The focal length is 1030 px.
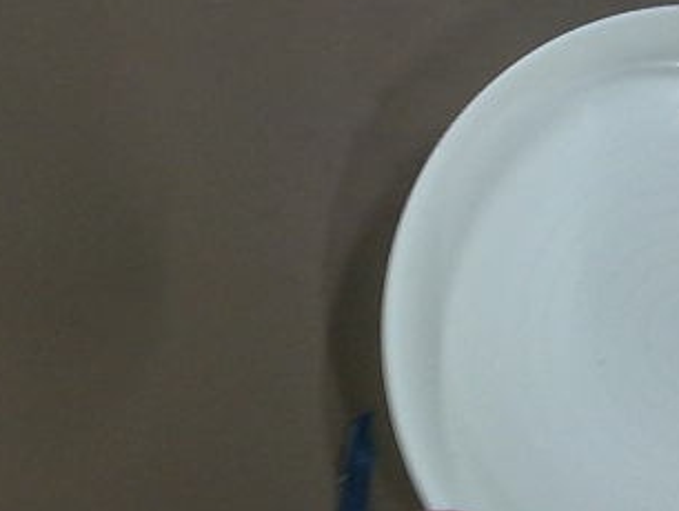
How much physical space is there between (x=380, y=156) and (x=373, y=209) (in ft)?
0.049

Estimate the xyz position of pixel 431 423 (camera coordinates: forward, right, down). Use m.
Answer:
(0.273, 0.024, 0.044)

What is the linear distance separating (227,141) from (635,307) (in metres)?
0.122

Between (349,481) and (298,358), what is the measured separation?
3.5 cm

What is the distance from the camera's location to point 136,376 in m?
0.275

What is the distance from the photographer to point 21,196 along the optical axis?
27.3cm

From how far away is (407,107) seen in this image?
0.287 m

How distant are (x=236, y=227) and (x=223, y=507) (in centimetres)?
7.4

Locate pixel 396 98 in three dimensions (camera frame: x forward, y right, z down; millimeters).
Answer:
(287, 16, -44)

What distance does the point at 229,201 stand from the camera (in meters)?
0.280

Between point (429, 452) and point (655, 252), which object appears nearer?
point (429, 452)

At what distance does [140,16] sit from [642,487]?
0.188 m

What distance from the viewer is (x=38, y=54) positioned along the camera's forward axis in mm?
275

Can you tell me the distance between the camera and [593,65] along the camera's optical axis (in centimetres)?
28.2

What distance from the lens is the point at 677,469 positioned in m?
0.287

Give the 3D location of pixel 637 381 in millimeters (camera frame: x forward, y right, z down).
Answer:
(287, 82, 34)

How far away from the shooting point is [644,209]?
11.41 inches

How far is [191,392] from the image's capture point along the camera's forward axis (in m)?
0.276

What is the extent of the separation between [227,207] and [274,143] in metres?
0.022
